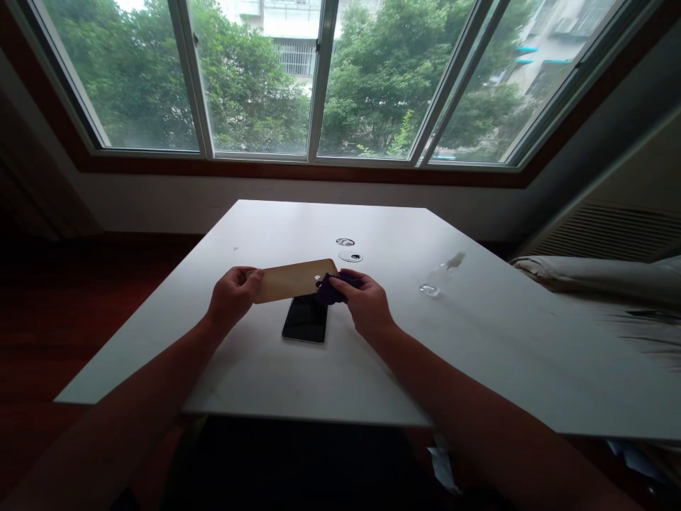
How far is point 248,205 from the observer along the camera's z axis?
0.952m

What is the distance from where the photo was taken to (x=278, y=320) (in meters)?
0.401

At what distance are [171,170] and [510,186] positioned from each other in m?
2.936

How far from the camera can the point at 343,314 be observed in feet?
1.451

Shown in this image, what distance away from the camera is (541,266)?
144.3 cm

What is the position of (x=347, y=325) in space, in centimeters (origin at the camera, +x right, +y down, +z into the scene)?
(0.8, 17.3, 42.3)

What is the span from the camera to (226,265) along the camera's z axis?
1.734ft

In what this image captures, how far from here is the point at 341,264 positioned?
1.996 feet

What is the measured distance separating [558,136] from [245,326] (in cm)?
249.1

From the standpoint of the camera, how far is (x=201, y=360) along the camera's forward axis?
0.880 feet

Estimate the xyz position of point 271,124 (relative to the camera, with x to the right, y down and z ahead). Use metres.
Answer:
(-1.920, -4.810, 5.804)

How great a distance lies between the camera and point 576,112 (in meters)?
1.766

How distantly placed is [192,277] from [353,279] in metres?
0.377

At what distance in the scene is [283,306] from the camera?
42.7 cm

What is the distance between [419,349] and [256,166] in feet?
6.495

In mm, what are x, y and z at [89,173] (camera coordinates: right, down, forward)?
(-1862, -813, 1262)
